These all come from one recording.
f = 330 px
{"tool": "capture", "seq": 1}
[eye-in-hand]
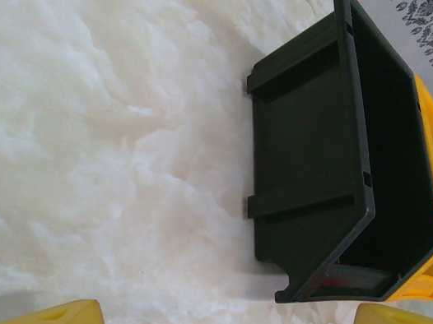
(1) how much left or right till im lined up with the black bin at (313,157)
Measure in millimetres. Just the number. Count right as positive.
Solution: 48
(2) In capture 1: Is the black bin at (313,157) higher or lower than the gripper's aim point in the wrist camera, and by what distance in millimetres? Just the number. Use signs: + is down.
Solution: -14
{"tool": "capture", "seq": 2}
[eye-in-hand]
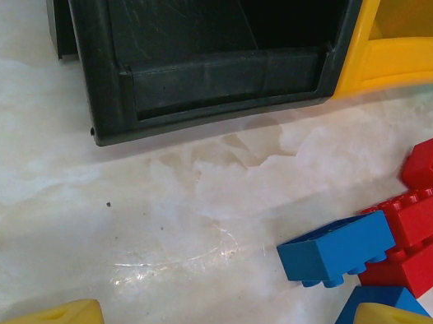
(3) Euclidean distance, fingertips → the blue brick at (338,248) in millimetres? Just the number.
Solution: 75
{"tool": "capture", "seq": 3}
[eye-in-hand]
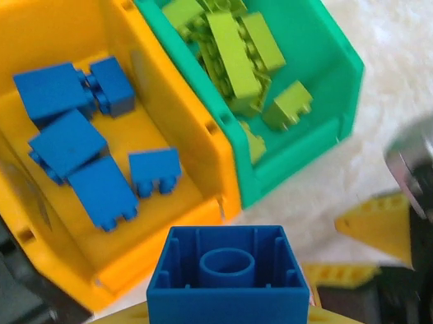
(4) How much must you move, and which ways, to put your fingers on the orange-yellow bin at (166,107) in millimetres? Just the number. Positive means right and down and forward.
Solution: [-42, -33, 153]
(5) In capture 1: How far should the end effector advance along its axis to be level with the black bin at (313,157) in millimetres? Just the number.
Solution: 104
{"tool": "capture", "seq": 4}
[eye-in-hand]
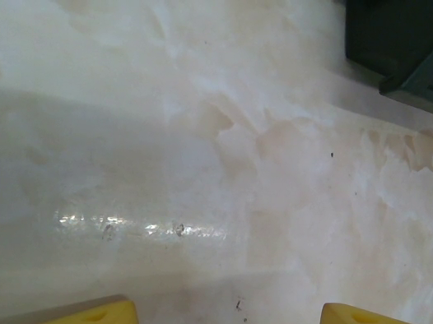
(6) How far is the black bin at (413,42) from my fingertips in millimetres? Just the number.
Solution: 122
